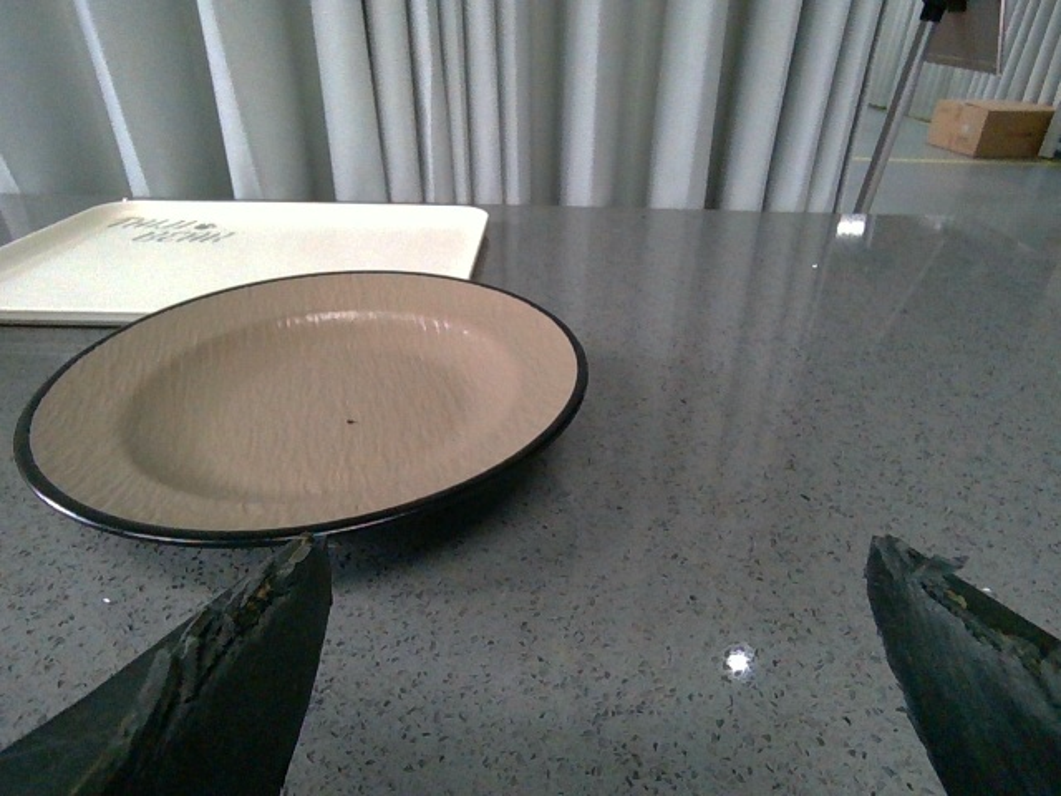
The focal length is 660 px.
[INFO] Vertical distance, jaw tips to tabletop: 0.106 m.
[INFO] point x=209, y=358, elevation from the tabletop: 0.033 m.
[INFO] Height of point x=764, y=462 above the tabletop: 0.000 m.
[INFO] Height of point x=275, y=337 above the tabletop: 0.031 m.
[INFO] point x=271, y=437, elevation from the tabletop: 0.020 m.
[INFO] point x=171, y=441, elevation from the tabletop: 0.026 m.
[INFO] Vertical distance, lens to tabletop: 0.177 m.
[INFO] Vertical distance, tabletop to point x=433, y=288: 0.048 m.
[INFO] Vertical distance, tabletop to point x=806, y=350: 0.000 m.
